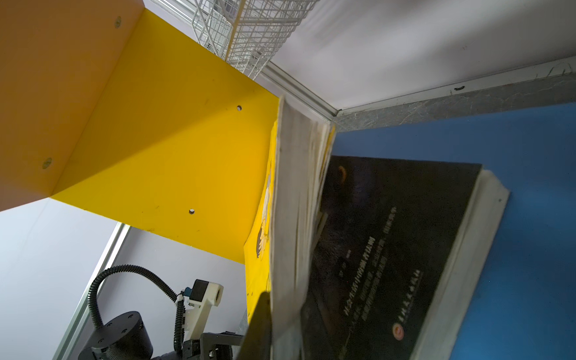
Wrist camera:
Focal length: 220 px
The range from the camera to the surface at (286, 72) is 24 in.
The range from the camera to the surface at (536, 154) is 4 in.
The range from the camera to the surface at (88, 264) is 21 in.
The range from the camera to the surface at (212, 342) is 12 in.
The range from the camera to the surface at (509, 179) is 5 in.
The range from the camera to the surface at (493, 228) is 5 in.
